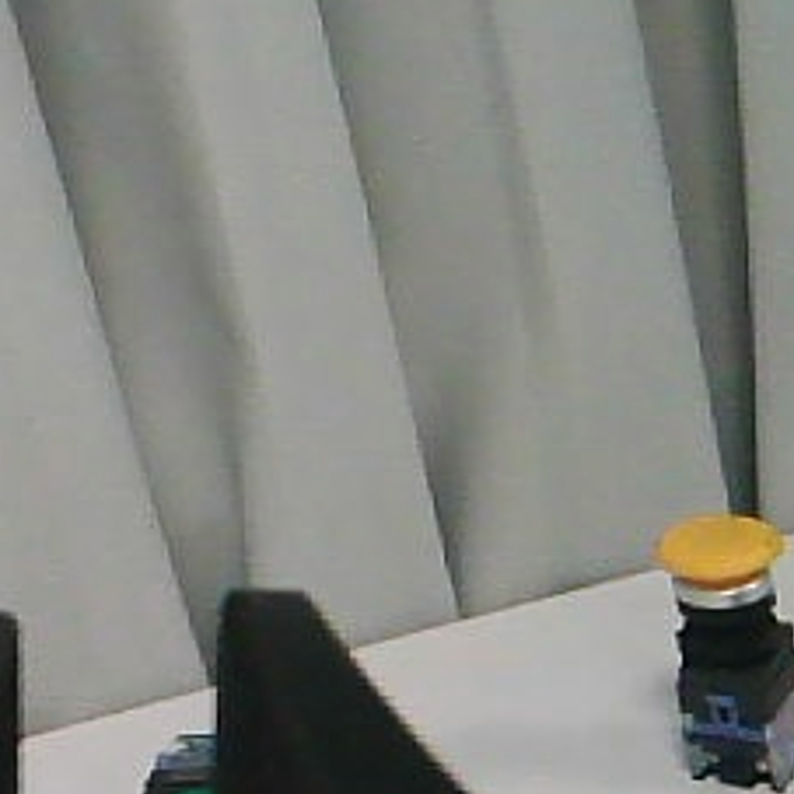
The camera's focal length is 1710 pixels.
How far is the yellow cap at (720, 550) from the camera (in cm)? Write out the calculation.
Physical span ≈ 3.6 cm
Endpoints: (659, 550), (781, 550)
Span in pixels = 781 - 659 = 122 px
Depth = focal length * physical span / span in pixels = 1710 * 3.6 / 122 = 50.5 cm
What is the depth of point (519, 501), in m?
0.689
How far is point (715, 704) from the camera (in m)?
0.538
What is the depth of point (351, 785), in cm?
8.8
